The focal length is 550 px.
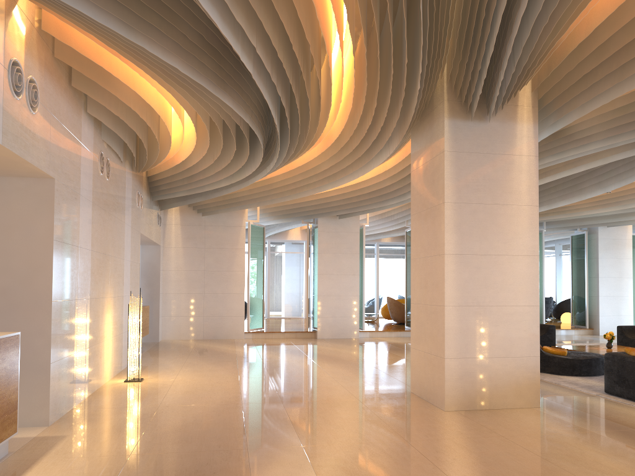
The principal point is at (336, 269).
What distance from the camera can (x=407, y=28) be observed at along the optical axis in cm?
705

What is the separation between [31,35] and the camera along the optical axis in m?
5.08

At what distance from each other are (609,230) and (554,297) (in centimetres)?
736

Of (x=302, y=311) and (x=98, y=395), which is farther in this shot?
(x=302, y=311)

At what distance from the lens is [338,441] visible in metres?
5.22

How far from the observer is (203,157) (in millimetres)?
10637

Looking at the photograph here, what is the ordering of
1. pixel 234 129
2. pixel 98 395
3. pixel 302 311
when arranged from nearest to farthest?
pixel 98 395 < pixel 234 129 < pixel 302 311

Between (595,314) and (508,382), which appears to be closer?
(508,382)

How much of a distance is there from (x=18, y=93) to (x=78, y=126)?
74.1 inches

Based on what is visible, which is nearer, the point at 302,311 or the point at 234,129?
the point at 234,129

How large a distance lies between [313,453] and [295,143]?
524 cm

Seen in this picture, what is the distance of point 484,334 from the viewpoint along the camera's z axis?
6.67 meters

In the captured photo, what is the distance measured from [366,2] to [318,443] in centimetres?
441

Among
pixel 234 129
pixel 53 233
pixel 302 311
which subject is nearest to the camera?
pixel 53 233

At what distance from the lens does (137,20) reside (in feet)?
14.9

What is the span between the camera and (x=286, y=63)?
5.66 m

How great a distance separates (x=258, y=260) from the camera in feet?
54.2

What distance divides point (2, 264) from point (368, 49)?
17.8 feet

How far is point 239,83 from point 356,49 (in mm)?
2649

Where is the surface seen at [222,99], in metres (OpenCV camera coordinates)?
(-1.24, -1.86, 5.99)

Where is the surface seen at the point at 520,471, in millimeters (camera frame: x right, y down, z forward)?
(1464, 1610, 4376)

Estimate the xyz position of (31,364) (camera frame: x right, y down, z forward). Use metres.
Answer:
(-3.17, 0.99, 5.72)

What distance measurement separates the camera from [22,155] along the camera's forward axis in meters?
4.89
